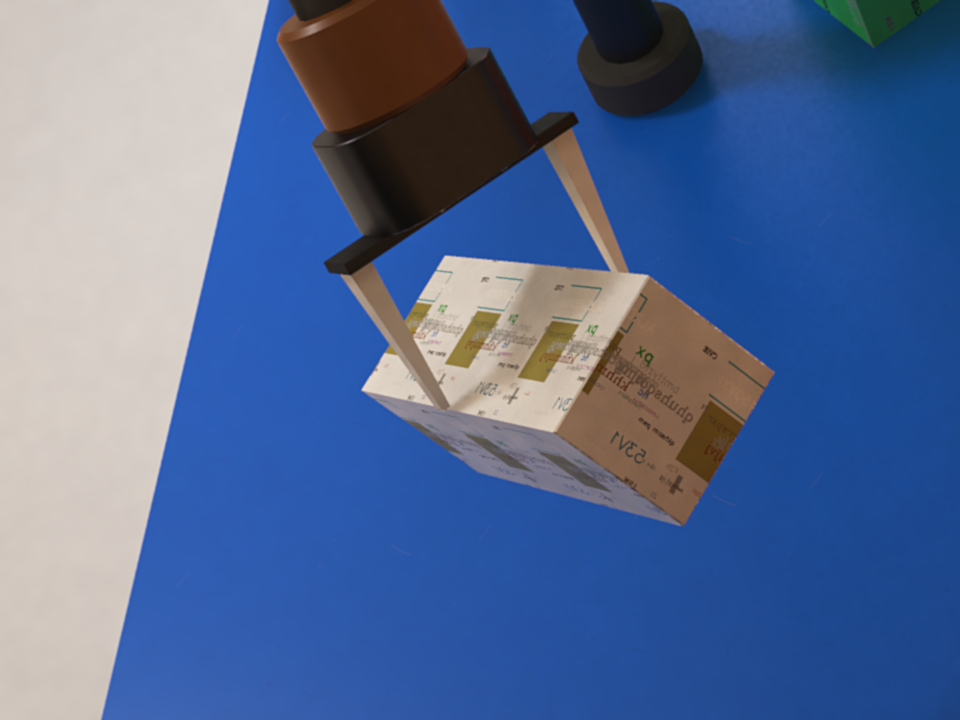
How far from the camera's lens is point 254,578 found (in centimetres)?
159.2

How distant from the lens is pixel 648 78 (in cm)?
169.7

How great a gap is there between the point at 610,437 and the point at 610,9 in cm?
61.9

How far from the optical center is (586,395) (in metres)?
1.103

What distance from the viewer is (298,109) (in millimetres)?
1865

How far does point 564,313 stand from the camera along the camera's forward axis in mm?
1154

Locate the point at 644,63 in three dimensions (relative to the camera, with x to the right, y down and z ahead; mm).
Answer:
(104, -188, 1701)

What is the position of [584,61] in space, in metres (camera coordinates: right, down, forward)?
(0.067, -0.192, 1.725)

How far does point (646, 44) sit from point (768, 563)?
15.78 inches

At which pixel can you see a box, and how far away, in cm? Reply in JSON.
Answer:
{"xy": [575, 383], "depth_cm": 110.7}

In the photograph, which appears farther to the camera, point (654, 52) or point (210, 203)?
point (210, 203)

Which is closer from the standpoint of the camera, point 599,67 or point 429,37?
point 429,37

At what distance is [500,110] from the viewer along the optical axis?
1158 mm

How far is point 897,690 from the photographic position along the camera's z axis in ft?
4.485

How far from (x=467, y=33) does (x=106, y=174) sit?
1.487 meters

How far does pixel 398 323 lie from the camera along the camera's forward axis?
3.841 feet

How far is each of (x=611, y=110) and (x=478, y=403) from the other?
59.1cm

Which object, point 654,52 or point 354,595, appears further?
point 654,52
